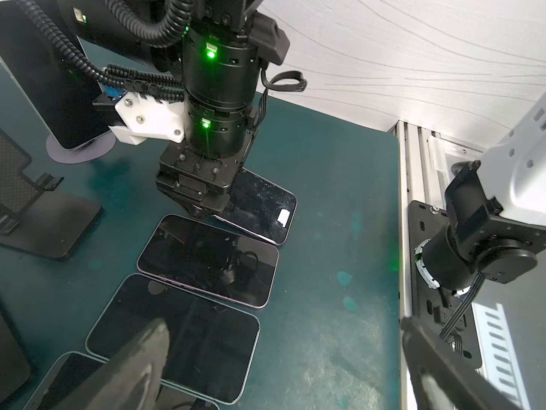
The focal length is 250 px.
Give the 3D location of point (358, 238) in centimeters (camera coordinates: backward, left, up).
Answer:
(-34.2, -11.7, -4.1)

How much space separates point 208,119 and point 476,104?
1.660 ft

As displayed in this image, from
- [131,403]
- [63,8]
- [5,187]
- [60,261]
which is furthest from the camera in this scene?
[60,261]

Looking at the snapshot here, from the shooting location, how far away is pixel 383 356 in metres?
0.27

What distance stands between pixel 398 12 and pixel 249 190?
14.05 inches

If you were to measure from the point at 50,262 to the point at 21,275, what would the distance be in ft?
0.08

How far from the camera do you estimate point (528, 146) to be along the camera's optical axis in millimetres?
178

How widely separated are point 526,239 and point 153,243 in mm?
362

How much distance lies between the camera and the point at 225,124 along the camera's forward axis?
20.1 centimetres

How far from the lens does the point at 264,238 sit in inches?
12.66

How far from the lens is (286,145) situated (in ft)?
1.39

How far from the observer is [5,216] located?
0.25 m

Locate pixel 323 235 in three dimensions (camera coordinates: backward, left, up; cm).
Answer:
(-33.7, -6.8, -3.7)

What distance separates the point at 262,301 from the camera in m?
0.28

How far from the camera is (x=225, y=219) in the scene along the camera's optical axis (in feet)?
1.07

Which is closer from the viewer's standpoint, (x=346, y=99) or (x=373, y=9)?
(x=373, y=9)

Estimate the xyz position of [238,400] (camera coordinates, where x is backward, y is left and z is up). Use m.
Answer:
(-0.235, 0.029, -0.161)

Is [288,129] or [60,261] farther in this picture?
[288,129]

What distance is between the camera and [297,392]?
242mm

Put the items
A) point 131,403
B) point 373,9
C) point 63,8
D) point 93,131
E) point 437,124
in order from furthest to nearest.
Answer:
point 437,124, point 373,9, point 93,131, point 63,8, point 131,403

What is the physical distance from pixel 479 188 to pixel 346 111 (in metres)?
0.36

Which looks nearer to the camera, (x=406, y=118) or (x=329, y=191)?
(x=329, y=191)

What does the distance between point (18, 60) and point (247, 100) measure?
0.24 metres
